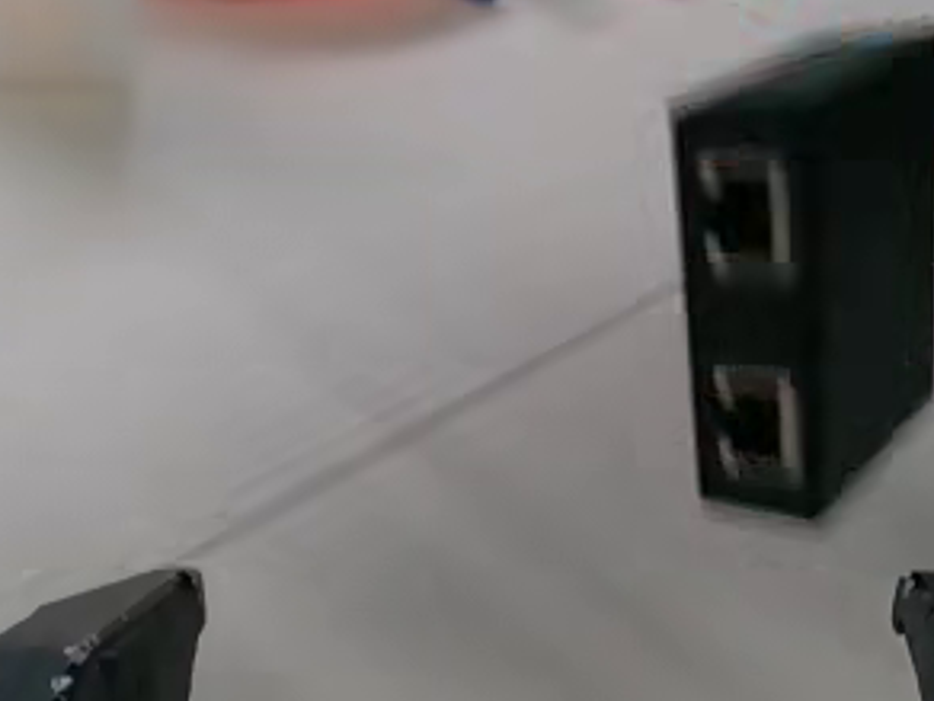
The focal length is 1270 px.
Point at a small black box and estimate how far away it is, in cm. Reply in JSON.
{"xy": [804, 158], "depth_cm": 13.2}
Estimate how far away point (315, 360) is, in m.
0.332
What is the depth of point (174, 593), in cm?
9.3
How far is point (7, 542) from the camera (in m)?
0.271
